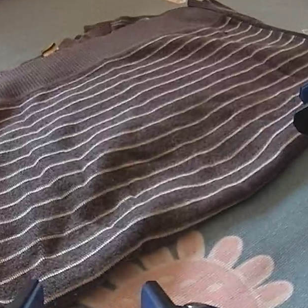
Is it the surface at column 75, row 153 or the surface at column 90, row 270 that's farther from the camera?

the surface at column 75, row 153

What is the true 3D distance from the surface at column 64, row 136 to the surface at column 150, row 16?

0.29 metres

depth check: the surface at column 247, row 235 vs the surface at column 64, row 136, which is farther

the surface at column 64, row 136

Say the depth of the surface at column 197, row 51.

0.41 metres

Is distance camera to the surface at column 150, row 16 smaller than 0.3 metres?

no

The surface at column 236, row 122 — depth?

0.33 metres

